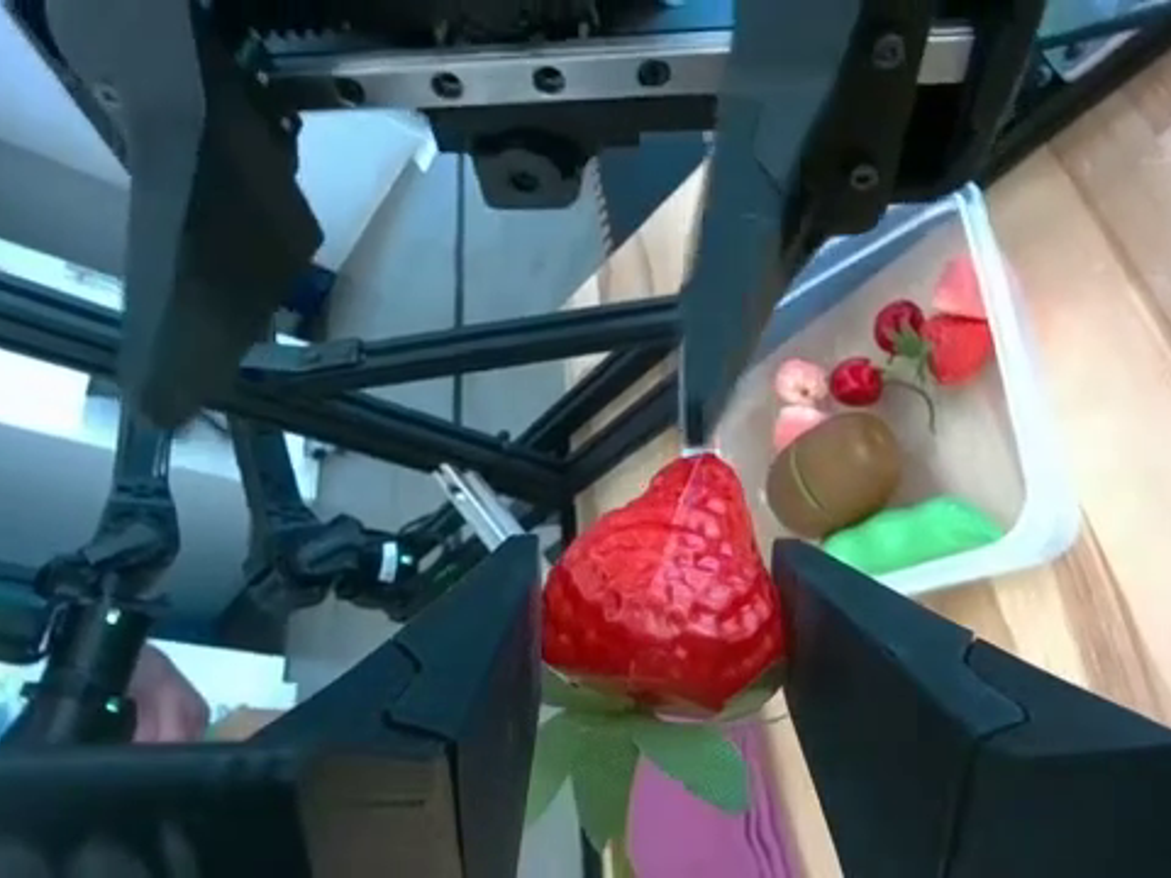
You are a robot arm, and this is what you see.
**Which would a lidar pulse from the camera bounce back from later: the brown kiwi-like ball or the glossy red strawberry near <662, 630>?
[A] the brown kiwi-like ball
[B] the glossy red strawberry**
[A]

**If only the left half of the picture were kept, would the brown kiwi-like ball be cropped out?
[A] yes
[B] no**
[A]

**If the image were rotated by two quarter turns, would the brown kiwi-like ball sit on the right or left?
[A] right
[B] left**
[B]

